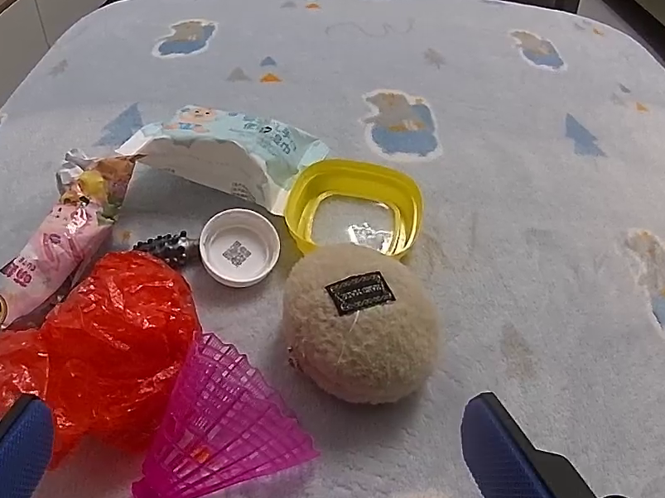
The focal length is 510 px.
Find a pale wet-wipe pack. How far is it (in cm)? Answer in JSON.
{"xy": [231, 154], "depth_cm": 27.7}
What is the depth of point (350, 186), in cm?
29.4
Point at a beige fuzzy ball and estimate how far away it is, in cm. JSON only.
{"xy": [363, 332], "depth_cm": 18.9}
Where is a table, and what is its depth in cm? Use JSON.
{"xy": [546, 220], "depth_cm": 27.5}
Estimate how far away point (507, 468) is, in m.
0.086
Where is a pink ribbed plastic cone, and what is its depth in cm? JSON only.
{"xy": [227, 435], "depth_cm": 17.7}
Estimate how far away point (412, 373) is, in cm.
18.9
